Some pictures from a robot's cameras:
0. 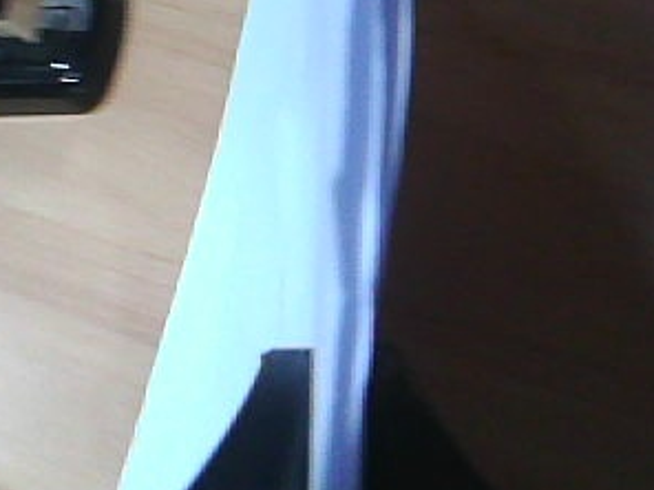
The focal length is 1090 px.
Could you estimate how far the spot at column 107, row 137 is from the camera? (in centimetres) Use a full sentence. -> The scene depth at the spot at column 107, row 137 is 30.7 cm.
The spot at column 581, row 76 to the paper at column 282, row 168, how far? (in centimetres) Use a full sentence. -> The vector from the spot at column 581, row 76 to the paper at column 282, row 168 has a length of 7.7 cm.
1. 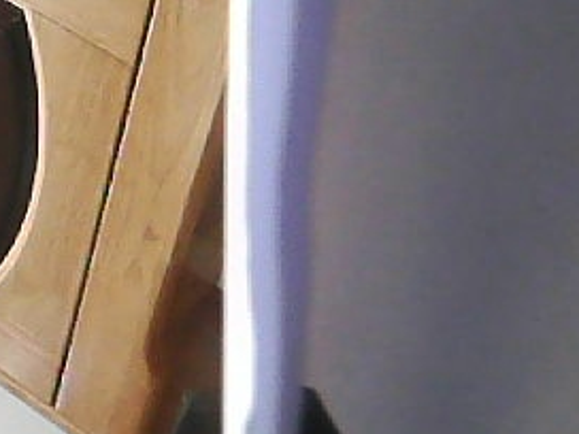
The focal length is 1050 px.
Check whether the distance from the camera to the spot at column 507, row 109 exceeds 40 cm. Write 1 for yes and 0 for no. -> 0
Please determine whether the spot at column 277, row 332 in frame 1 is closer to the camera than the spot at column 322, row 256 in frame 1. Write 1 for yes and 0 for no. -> 1
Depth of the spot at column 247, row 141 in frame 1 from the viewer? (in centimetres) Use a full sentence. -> From the lens, the spot at column 247, row 141 in frame 1 is about 11.0 cm away.
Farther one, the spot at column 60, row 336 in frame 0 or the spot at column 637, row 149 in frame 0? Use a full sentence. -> Checking the spot at column 60, row 336 in frame 0 against the spot at column 637, row 149 in frame 0, the farther from the camera turns out to be the spot at column 60, row 336 in frame 0.
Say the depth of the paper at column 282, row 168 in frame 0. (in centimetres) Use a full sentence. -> The distance between the lens and the paper at column 282, row 168 in frame 0 is 26.8 cm.
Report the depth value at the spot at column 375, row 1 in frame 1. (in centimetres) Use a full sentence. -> From where the picture was taken, the spot at column 375, row 1 in frame 1 is about 24.1 cm away.
